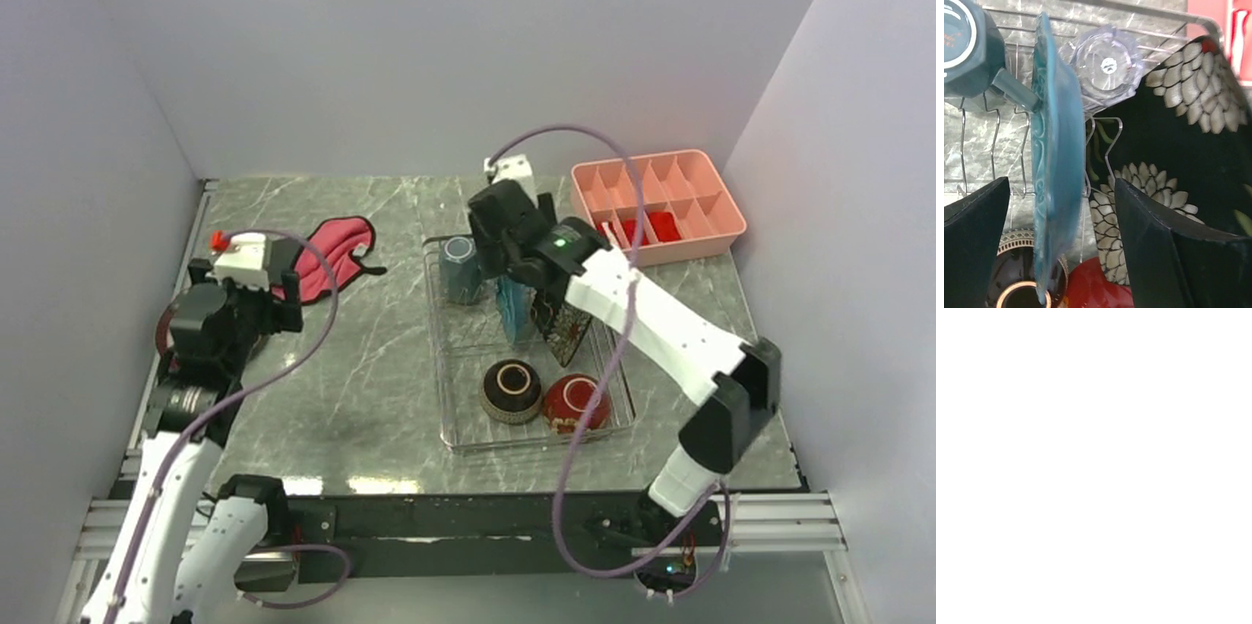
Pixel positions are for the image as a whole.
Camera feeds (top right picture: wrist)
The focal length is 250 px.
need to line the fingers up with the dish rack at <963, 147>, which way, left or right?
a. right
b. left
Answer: b
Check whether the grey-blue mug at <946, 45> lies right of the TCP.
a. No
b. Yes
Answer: a
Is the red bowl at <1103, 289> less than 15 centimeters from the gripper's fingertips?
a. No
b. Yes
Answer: a
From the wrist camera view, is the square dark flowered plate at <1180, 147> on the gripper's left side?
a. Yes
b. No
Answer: b
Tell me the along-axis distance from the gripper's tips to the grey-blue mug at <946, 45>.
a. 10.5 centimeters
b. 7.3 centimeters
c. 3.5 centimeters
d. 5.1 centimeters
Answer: b
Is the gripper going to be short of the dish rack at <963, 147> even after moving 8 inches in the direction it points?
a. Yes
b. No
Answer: b
